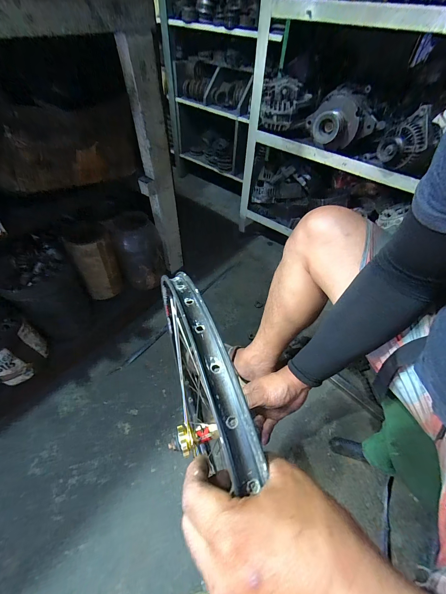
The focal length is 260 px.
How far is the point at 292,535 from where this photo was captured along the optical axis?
14.8 centimetres

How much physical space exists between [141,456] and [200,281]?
2.067 ft

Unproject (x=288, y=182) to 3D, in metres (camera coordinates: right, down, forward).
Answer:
(0.260, -0.452, 1.011)

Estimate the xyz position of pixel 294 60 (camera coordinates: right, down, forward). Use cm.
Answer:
(24.7, -81.6, 88.4)

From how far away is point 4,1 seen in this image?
36.4cm

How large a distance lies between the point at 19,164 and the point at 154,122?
12.48 inches

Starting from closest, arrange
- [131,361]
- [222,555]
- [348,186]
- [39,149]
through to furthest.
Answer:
[222,555] → [39,149] → [131,361] → [348,186]

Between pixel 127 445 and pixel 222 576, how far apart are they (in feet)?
2.11

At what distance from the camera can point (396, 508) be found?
0.61 m

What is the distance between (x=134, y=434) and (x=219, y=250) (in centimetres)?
83.2

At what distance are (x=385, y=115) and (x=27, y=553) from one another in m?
1.55

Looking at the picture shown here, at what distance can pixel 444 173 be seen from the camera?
0.828 feet

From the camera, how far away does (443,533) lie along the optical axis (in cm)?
29.1

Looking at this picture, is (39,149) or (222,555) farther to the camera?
(39,149)

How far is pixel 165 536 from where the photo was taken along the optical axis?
573 mm

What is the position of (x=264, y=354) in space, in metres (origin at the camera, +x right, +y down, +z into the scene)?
(0.114, 0.157, 0.696)

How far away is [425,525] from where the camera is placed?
0.59 meters

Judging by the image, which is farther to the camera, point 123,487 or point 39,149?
point 123,487

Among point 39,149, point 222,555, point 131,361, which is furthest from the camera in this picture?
point 131,361

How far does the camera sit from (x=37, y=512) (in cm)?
58.9

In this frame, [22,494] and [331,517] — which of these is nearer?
[331,517]

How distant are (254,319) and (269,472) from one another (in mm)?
761

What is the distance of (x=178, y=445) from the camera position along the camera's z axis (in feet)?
1.40
